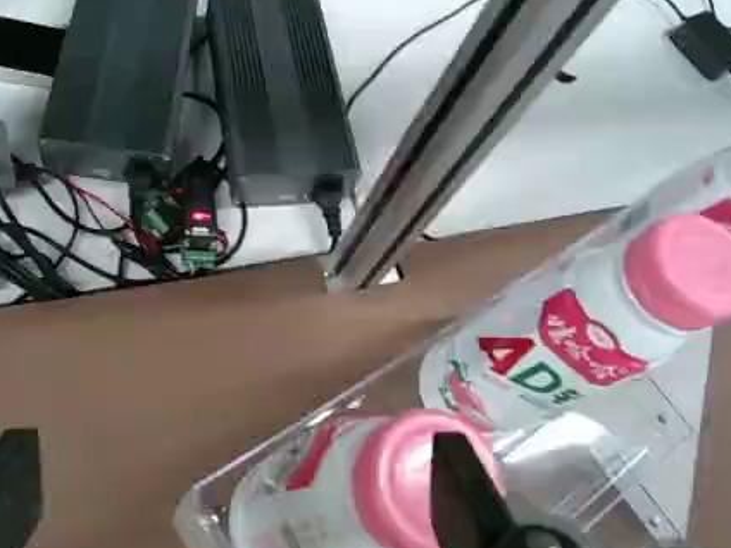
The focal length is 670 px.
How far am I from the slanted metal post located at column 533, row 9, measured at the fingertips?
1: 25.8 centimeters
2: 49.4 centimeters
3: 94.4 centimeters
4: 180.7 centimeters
1
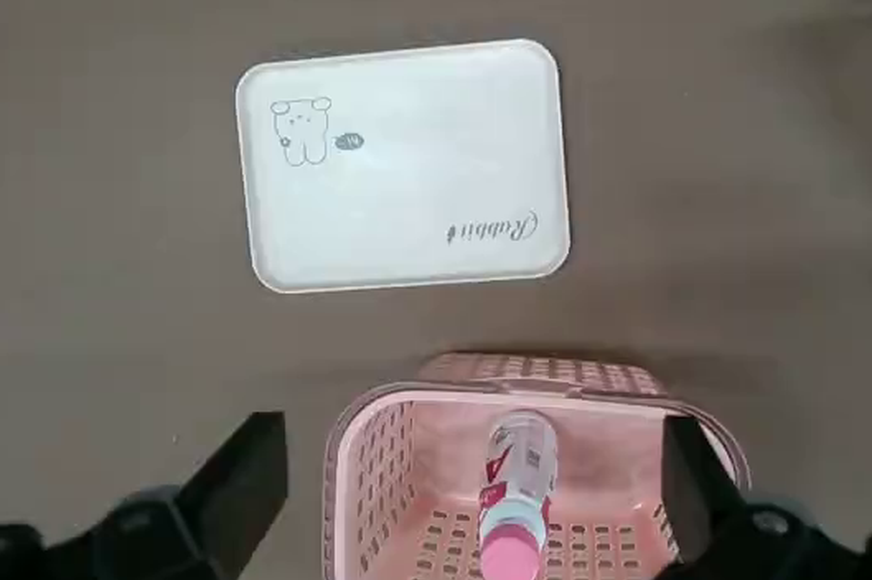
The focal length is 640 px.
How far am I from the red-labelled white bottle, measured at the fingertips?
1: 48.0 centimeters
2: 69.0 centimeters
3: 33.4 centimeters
3
